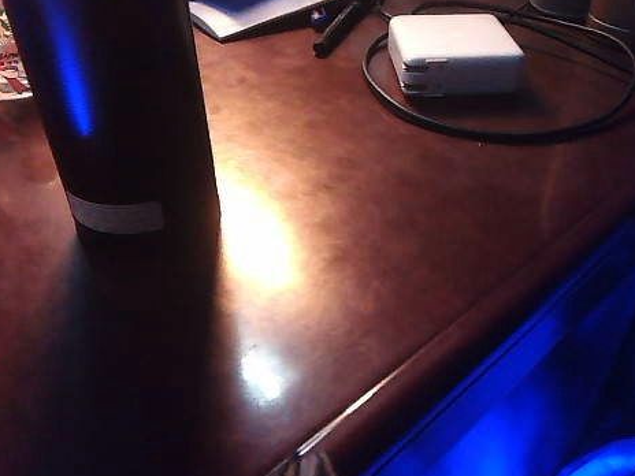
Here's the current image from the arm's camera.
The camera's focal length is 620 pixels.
Let me know the depth of the white power adapter at pixel <456, 54>. No need to be exact. Say it as you would aloud.

thirty-nine centimetres

Looking at this photo, what's the depth of the table at pixel <372, 292>? No need to be exact. Say it as you would aloud.

twenty-seven centimetres

Who's farther from the camera here, point <604, 199> or point <85, 62>?

point <604, 199>

Tell me how far into the scene point <556, 240> sits, measured from the camera. No need to be exact. Say it as you would aloud.

twenty-nine centimetres

Pick the farther one: point <580, 75> or point <196, 175>.

point <580, 75>

Quick sanity check: point <208, 110> more than 18 centimetres out from the camera? True or false?

true

